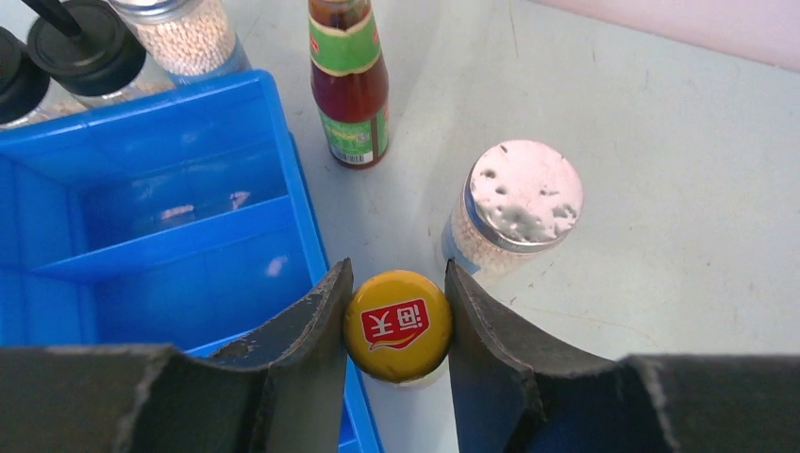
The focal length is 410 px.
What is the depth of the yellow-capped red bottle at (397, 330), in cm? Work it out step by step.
Actual size ≈ 3.2 cm
Edge pixels: (397, 270), (397, 382)
Size in pixels = 382 - 270 = 112 px
Distance from the camera = focal length × actual size / size in pixels = 410 × 3.2 / 112 = 11.7 cm
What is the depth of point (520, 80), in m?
0.39
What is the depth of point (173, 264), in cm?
32.4
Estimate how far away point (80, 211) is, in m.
0.33
